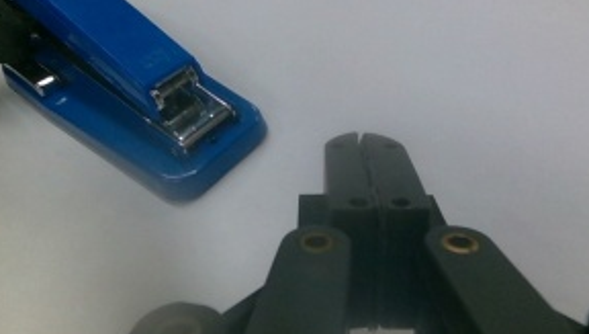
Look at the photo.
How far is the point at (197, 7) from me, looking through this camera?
25.0 centimetres
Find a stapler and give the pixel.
(113, 52)
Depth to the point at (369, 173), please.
8.4 centimetres
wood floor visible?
no
